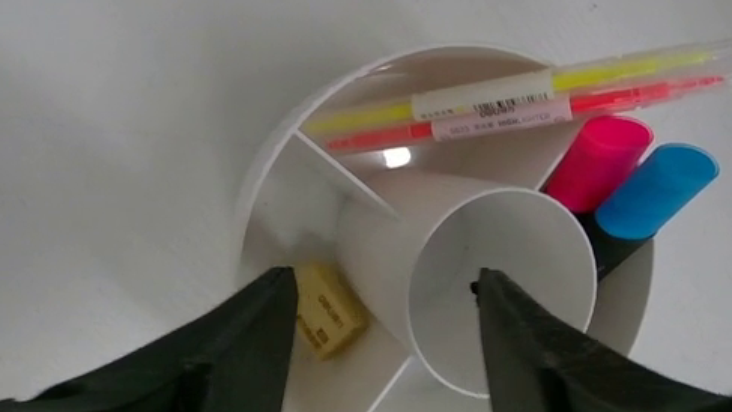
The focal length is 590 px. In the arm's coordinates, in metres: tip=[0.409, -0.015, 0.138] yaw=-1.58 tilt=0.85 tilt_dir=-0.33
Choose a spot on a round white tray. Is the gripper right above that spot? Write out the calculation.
Round white tray: at (367, 406)
Going straight down, the gripper lands at: (316, 235)
Offset right in the picture ≈ 0.003 m
Offset up in the picture ≈ -0.048 m
Picture right, in the arm's axes = (cos(yaw), sin(yaw)) = (cos(-1.58), sin(-1.58)) = (-0.009, -1.000)
Picture up, in the arm's axes = (-sin(yaw), cos(yaw)) = (1.000, -0.009)
Move = offset right × picture right + offset up × picture up = 0.003 × (-0.009, -1.000) + (-0.048) × (1.000, -0.009) = (-0.048, -0.003) m
Target = tip + move = (0.409, -0.015) + (-0.048, -0.003) = (0.361, -0.018) m
Length of the move = √((-0.048)² + (-0.003)²) = 0.048 m
Lined up (within 0.02 m)? 0.048 ≥ 0.02, so no
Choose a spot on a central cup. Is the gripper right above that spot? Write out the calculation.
Central cup: at (411, 266)
Going straight down, the gripper lands at: (316, 235)
Offset right in the picture ≈ 0.008 m
Offset up in the picture ≈ 0.002 m
Picture right, in the arm's axes = (cos(yaw), sin(yaw)) = (cos(-1.58), sin(-1.58)) = (-0.009, -1.000)
Picture up, in the arm's axes = (-sin(yaw), cos(yaw)) = (1.000, -0.009)
Move = offset right × picture right + offset up × picture up = 0.008 × (-0.009, -1.000) + 0.002 × (1.000, -0.009) = (0.002, -0.008) m
Target = tip + move = (0.409, -0.015) + (0.002, -0.008) = (0.411, -0.023) m
Length of the move = √(0.002² + (-0.008)²) = 0.008 m
Lined up (within 0.02 m)? 0.008 < 0.02, so yes
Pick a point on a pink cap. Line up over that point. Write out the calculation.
Pink cap: at (611, 143)
Going straight down, the gripper lands at: (316, 235)
Offset right in the picture ≈ 0.079 m
Offset up in the picture ≈ 0.035 m
Picture right, in the arm's axes = (cos(yaw), sin(yaw)) = (cos(-1.58), sin(-1.58)) = (-0.009, -1.000)
Picture up, in the arm's axes = (-sin(yaw), cos(yaw)) = (1.000, -0.009)
Move = offset right × picture right + offset up × picture up = 0.079 × (-0.009, -1.000) + 0.035 × (1.000, -0.009) = (0.034, -0.079) m
Target = tip + move = (0.409, -0.015) + (0.034, -0.079) = (0.443, -0.094) m
Length of the move = √(0.034² + (-0.079)²) = 0.086 m
Lined up before moving (within 0.02 m)? 0.086 ≥ 0.02, so no
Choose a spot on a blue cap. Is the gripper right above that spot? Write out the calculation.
Blue cap: at (674, 173)
Going straight down, the gripper lands at: (316, 235)
Offset right in the picture ≈ 0.093 m
Offset up in the picture ≈ 0.025 m
Picture right, in the arm's axes = (cos(yaw), sin(yaw)) = (cos(-1.58), sin(-1.58)) = (-0.009, -1.000)
Picture up, in the arm's axes = (-sin(yaw), cos(yaw)) = (1.000, -0.009)
Move = offset right × picture right + offset up × picture up = 0.093 × (-0.009, -1.000) + 0.025 × (1.000, -0.009) = (0.024, -0.093) m
Target = tip + move = (0.409, -0.015) + (0.024, -0.093) = (0.433, -0.108) m
Length of the move = √(0.024² + (-0.093)²) = 0.096 m
Lined up (within 0.02 m)? 0.096 ≥ 0.02, so no
